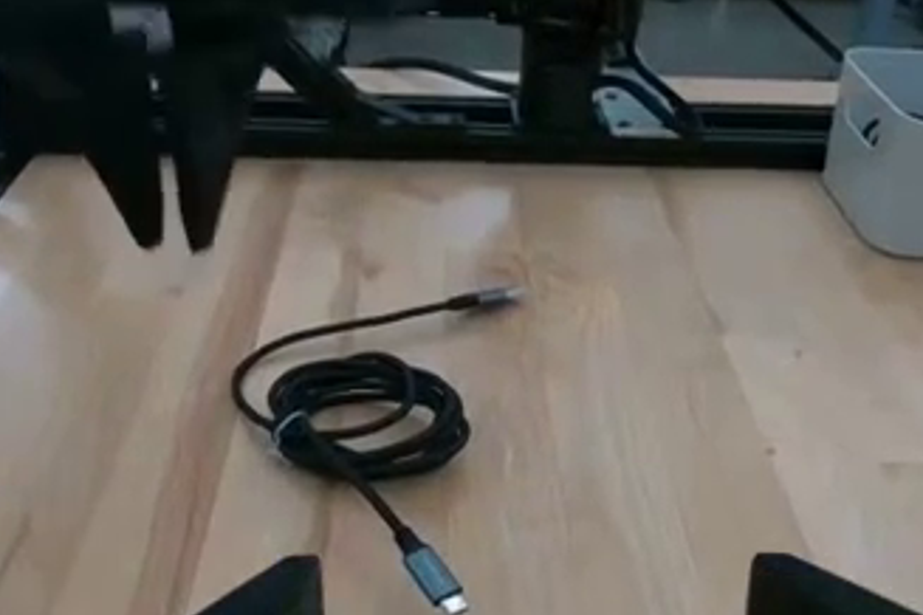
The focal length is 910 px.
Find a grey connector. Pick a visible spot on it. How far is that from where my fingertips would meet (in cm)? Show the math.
Where the fingertips would meet: at (532, 586), depth ≈ 10.9 cm
Grey connector: at (424, 565), depth ≈ 30.4 cm
Forward = object depth − fingertip depth = 30.4 − 10.9 = 19.5 cm
Right of the fingertips ≈ -1.7 cm
Down from the fingertips ≈ 2.6 cm
Straight-line distance = √(forward² + right² + down²) = √(19.5² + (-1.7)² + 2.6²) = 19.7 cm
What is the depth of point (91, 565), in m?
0.332
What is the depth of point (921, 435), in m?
0.402
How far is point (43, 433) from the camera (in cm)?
38.8
